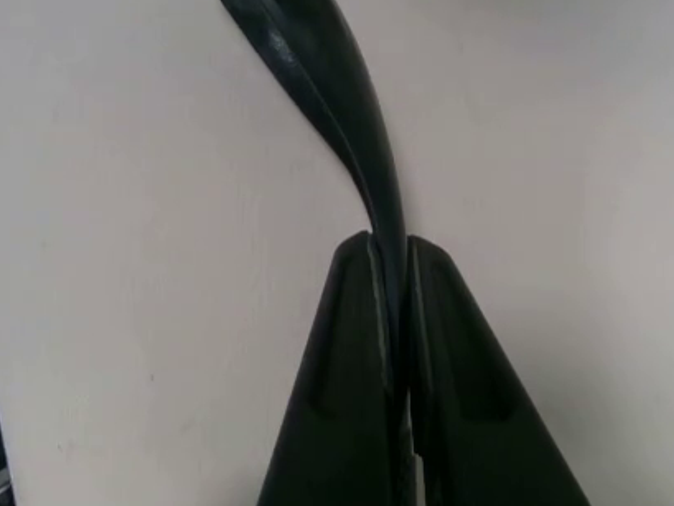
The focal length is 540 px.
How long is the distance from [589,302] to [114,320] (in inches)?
4.88

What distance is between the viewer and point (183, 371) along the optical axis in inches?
5.00

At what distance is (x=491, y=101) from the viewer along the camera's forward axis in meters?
0.15

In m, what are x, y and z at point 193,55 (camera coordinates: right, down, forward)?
(-0.036, -0.049, 0.136)

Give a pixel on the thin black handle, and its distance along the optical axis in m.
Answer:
[318, 73], 0.118 m

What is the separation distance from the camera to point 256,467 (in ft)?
0.41

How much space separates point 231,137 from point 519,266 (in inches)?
3.27

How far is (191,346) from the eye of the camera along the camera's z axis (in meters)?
0.13

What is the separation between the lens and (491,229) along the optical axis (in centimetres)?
14.6

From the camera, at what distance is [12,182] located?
133 millimetres

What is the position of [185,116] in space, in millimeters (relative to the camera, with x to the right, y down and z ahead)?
(-37, -33, 133)

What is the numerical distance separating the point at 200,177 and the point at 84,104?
3.5 cm

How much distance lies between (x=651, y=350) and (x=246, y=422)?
0.11m

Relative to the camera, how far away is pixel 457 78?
0.15 metres

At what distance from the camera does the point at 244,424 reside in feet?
0.41
